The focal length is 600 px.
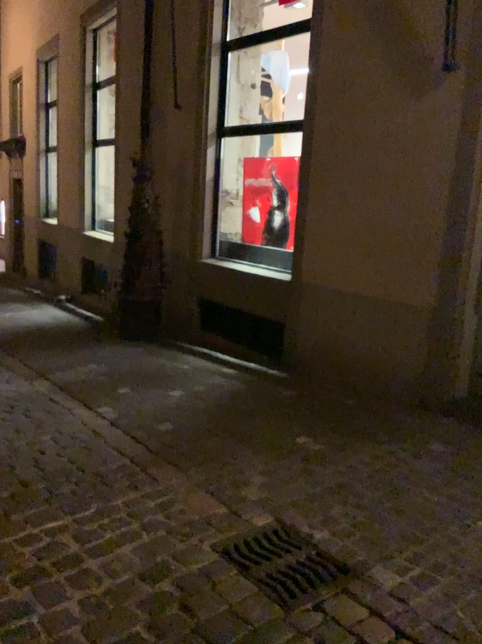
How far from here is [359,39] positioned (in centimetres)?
448

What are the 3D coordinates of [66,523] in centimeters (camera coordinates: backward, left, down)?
(-270, 79, 91)

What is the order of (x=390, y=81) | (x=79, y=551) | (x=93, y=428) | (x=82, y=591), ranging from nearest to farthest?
(x=82, y=591), (x=79, y=551), (x=93, y=428), (x=390, y=81)

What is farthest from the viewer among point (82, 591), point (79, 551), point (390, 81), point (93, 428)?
point (390, 81)

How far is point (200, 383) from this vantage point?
16.2 feet

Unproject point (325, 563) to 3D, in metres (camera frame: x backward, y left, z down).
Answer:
(-2.53, -0.35, 1.00)

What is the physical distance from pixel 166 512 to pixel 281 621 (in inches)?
34.9

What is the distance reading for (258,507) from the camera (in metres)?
2.96

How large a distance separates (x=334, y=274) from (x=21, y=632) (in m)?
3.56

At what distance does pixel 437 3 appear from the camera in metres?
3.96

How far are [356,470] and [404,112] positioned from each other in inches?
100

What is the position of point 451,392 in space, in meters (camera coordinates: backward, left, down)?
(-4.15, -1.45, 0.48)

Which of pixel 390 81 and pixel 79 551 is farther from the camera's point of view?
pixel 390 81

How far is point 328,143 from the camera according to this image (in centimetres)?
485

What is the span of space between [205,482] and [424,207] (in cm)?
243

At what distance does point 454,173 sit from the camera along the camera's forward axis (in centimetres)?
398

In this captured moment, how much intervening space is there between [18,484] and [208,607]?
133 cm

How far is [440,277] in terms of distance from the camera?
415cm

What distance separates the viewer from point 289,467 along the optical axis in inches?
133

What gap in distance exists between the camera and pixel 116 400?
4484mm

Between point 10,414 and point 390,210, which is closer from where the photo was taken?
point 10,414

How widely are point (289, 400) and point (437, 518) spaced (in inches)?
69.6

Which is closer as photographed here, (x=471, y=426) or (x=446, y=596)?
(x=446, y=596)
